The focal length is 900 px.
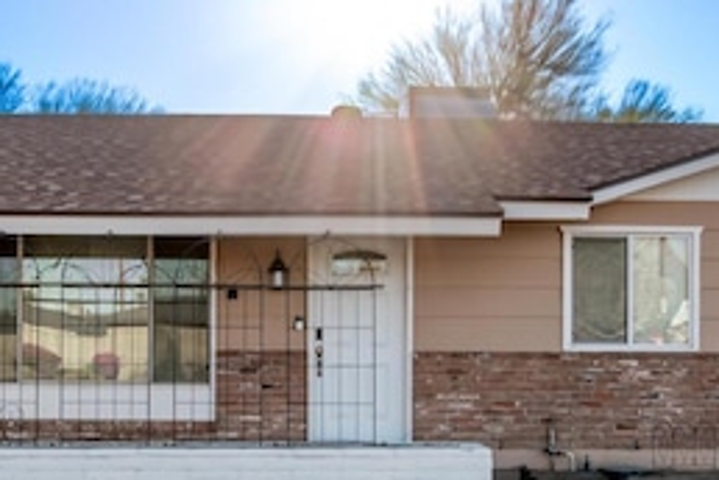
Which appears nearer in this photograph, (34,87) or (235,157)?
(235,157)

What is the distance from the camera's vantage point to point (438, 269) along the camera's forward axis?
30.0ft

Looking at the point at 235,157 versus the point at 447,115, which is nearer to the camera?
the point at 235,157

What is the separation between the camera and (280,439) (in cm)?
891

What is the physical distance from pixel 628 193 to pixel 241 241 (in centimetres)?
390

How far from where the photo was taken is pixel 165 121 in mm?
12695

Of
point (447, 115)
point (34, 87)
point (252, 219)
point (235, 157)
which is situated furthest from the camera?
point (34, 87)

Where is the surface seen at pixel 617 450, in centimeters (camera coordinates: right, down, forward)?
(262, 215, 898)

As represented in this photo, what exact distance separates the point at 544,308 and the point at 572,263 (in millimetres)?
546

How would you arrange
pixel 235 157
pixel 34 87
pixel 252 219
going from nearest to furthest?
pixel 252 219 → pixel 235 157 → pixel 34 87

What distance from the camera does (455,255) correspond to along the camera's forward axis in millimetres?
9140

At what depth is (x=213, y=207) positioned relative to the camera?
8.25 meters

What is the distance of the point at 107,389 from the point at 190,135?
393 centimetres

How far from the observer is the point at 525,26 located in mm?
24383

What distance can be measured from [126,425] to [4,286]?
1833 mm

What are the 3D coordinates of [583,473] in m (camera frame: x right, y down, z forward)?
(2.24, 2.33, 8.82)

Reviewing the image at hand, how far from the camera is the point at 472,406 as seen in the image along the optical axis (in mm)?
9023

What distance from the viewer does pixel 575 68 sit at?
24137 mm

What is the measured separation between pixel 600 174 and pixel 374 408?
3459mm

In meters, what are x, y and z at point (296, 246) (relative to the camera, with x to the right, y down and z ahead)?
(-0.63, 0.08, 9.12)

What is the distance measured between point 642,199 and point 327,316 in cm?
344

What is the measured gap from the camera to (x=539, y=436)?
9.00m

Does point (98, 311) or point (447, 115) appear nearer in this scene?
point (98, 311)
